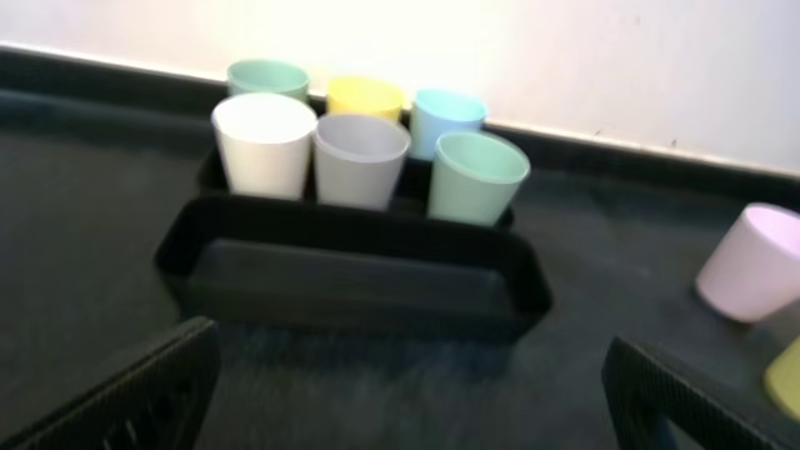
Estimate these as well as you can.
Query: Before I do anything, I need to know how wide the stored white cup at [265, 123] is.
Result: ~0.067 metres.
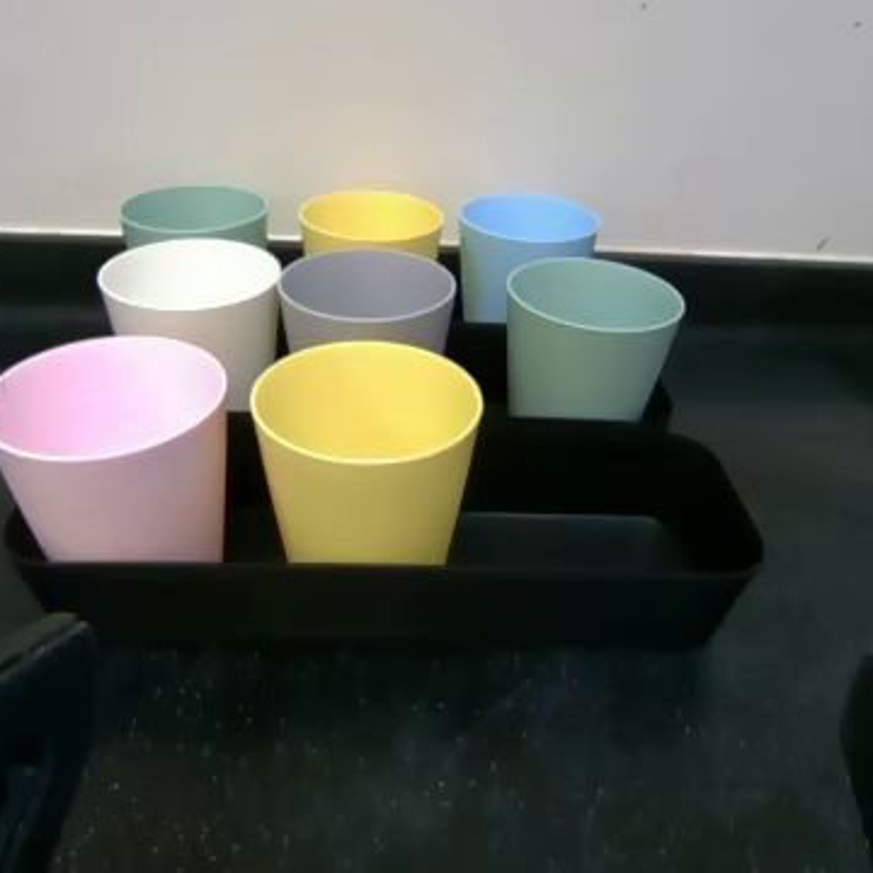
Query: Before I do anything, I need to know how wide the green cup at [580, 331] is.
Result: ~0.068 metres.
